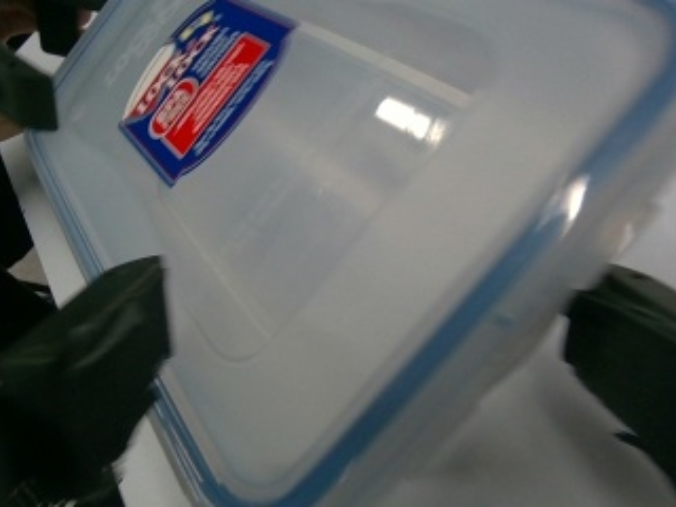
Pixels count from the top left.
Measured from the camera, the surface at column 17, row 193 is 0.293 metres away.
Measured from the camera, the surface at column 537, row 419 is 0.123 metres away.
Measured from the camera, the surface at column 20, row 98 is 0.142 metres away.
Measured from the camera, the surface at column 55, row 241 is 0.253 metres away.
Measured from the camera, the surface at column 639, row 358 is 0.075 metres away.
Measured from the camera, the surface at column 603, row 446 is 0.114 metres away.
